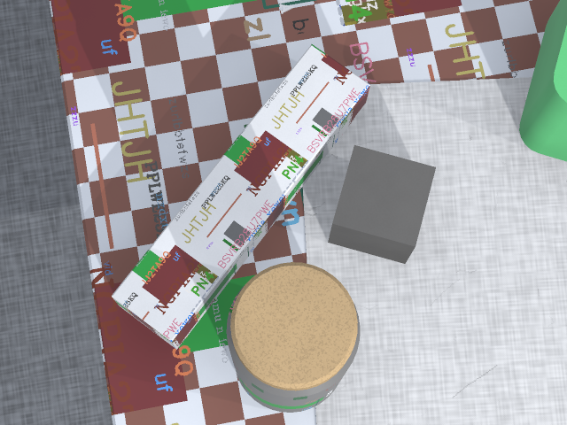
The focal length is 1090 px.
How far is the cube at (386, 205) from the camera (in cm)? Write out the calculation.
Physical size ≈ 4.8 cm
Edge pixels: (341, 193), (423, 216)
Size in the image = √((423 − 341)² + (216 − 193)²) = 85 px
Distance from the camera = focal length × physical size ÷ size in the image = 1090 × 4.8 ÷ 85 = 61.6 cm
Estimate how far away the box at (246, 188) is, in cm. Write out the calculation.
Physical size ≈ 19.3 cm
Edge pixels: (143, 323), (341, 65)
Size in the image = √((341 − 143)² + (323 − 65)²) = 325 px
Distance from the camera = focal length × physical size ÷ size in the image = 1090 × 19.3 ÷ 325 = 64.7 cm
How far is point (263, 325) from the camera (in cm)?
52.1
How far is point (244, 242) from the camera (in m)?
0.631
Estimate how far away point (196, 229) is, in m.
0.632
